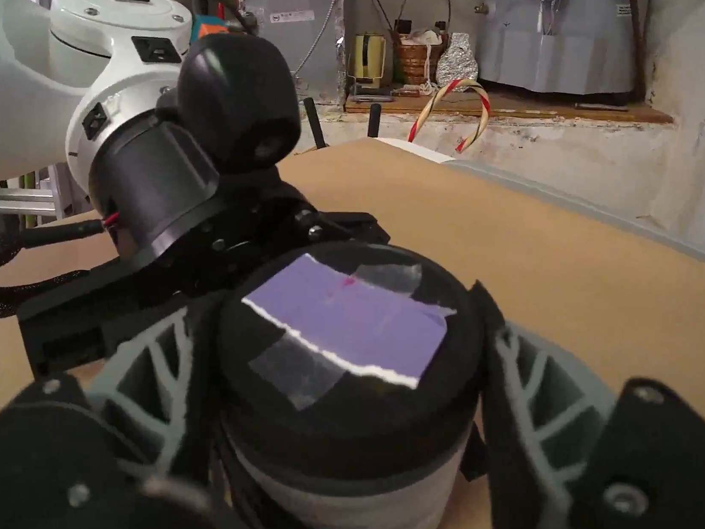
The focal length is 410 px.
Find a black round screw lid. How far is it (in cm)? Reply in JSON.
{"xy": [378, 427], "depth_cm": 7.4}
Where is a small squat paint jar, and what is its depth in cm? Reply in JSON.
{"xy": [350, 487], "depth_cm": 7.9}
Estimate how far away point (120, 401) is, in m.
0.07
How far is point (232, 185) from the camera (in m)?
0.14
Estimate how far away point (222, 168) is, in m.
0.13
